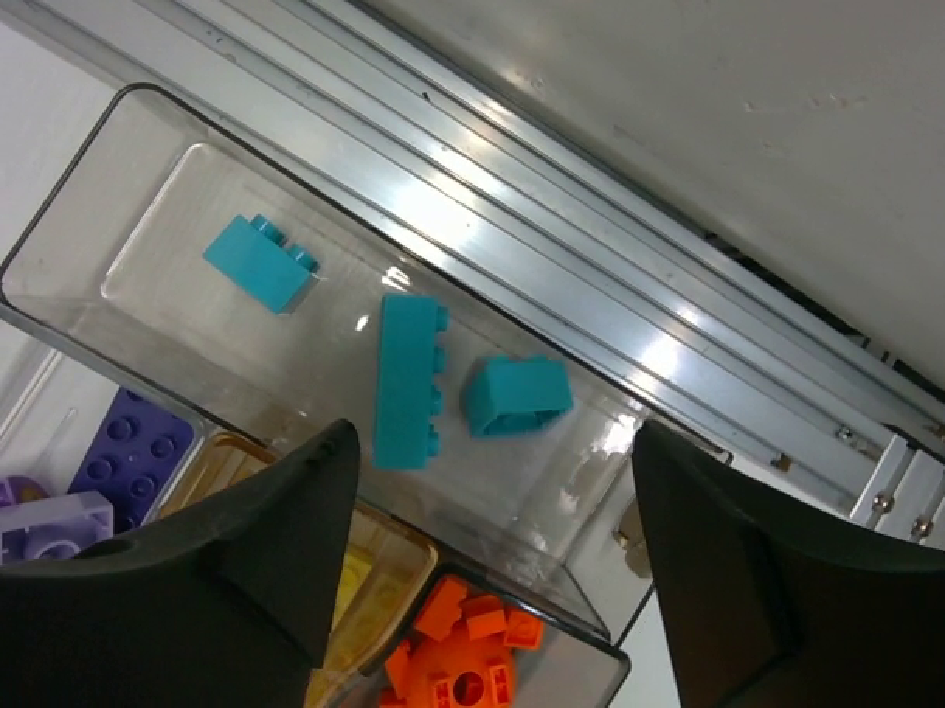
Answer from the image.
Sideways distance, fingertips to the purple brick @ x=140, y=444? Left by 5.1 inches
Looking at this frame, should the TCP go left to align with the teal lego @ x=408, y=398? Yes
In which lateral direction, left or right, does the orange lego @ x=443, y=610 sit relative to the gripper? Left
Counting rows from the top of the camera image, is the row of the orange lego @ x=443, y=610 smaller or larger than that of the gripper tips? Larger
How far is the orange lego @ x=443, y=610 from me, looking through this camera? 9.6 inches
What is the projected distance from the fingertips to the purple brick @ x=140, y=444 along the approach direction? 1.4 inches
